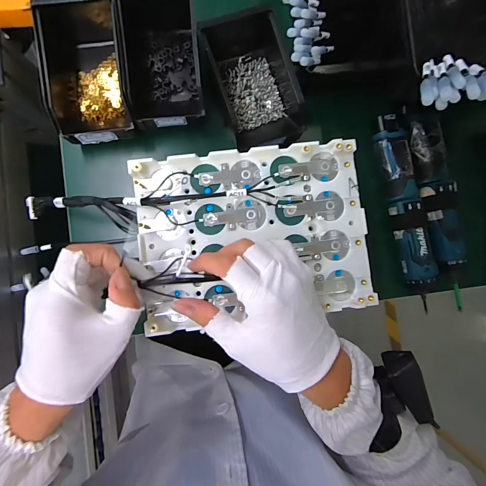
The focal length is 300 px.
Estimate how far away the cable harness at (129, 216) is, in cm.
31.1
